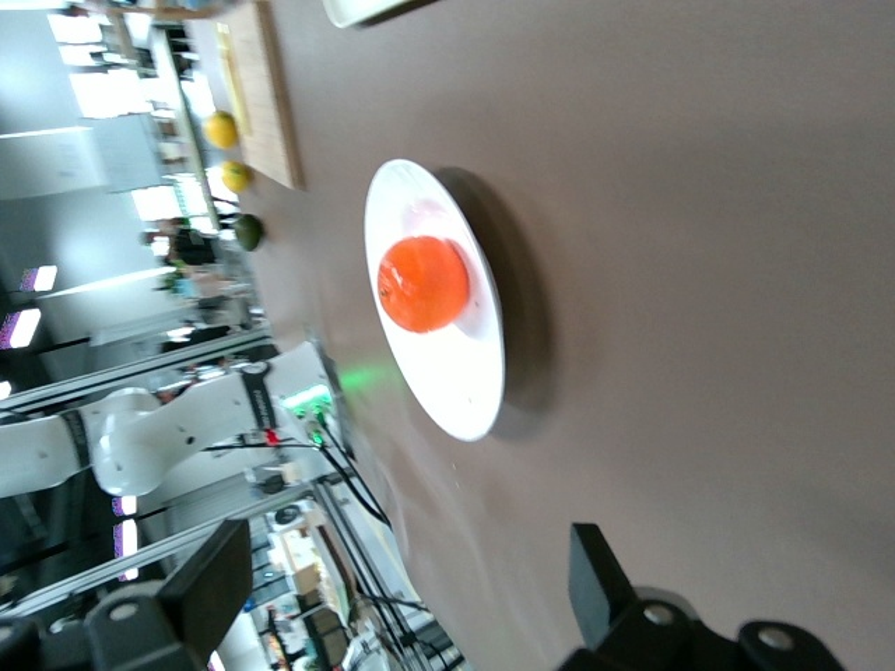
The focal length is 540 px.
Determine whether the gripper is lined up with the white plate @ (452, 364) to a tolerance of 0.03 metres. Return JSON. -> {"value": true}
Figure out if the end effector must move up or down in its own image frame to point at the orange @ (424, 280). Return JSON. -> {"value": "up"}
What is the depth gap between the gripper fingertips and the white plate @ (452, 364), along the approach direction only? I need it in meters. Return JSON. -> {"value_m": 0.296}
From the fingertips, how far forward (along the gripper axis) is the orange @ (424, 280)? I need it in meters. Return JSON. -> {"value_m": 0.235}
